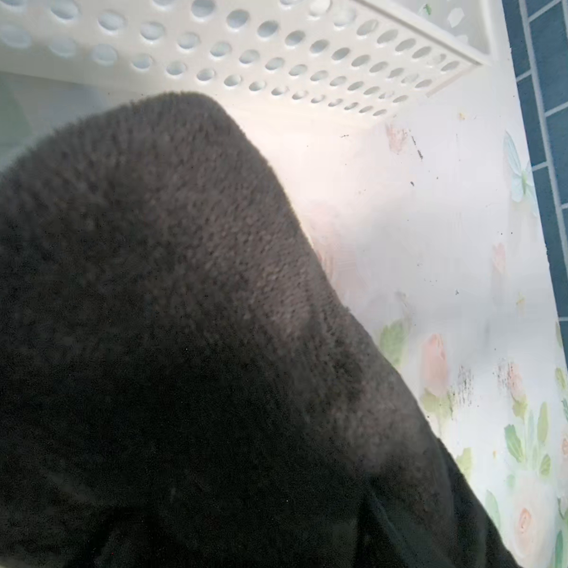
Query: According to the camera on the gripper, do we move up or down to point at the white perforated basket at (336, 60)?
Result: Up.
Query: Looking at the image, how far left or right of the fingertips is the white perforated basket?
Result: Right: 3.5 cm.
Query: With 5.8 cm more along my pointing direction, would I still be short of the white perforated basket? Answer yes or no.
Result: Yes.
